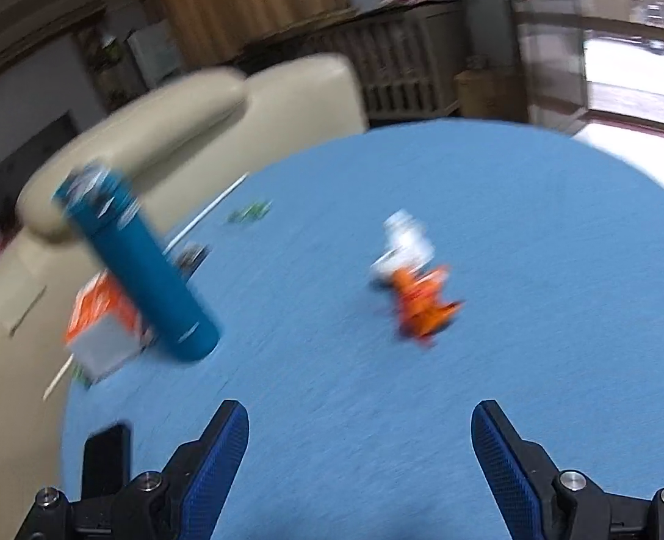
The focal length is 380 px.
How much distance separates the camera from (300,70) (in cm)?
87.5

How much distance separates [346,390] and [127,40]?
4.689 metres

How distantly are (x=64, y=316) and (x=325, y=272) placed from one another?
1.655ft

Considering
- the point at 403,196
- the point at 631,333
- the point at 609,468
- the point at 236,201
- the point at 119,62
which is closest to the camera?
the point at 609,468

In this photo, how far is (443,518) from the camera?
0.626ft

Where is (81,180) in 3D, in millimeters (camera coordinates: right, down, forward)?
(-218, -83, 267)

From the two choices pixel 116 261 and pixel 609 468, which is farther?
pixel 116 261

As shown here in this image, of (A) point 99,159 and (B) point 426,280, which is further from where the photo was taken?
(A) point 99,159

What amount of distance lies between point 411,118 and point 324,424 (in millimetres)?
2156

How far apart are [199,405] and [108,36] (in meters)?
4.793

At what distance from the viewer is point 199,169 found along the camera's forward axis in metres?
0.713

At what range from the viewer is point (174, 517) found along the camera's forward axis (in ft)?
0.205

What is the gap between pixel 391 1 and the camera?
5.648 ft

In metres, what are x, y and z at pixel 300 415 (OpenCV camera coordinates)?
(-0.027, 0.117, 0.287)

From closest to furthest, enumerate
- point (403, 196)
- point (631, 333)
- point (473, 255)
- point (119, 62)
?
point (631, 333) < point (473, 255) < point (403, 196) < point (119, 62)

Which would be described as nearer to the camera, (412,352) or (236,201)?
(412,352)

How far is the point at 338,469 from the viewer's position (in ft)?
0.790

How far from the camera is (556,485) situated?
0.207 ft

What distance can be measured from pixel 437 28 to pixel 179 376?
84.18 inches

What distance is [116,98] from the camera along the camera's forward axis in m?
3.544

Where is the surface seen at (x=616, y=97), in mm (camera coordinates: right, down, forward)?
(2073, -1378, 1997)

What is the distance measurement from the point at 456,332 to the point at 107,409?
391 mm

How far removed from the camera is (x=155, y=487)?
0.068m
